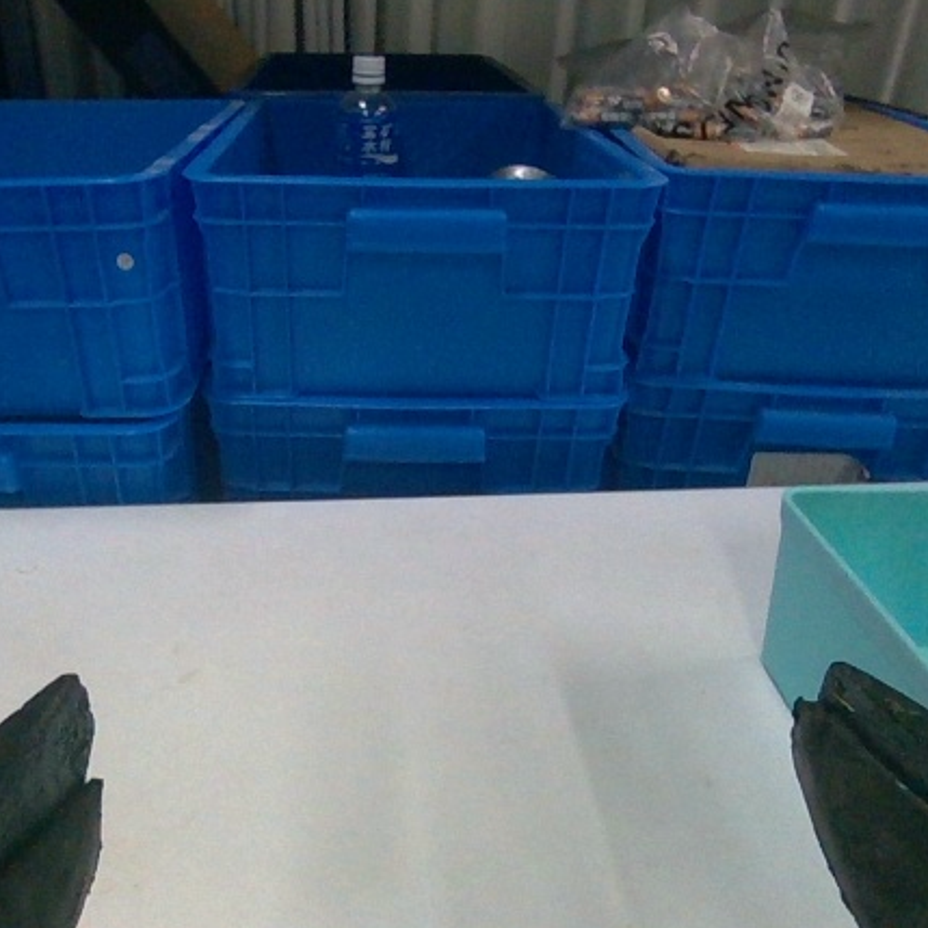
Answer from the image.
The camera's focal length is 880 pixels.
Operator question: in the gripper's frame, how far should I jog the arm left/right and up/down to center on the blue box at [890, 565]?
Right by 25.6 centimetres, then down by 19.3 centimetres.

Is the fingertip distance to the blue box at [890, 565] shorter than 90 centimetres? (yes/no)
Yes.

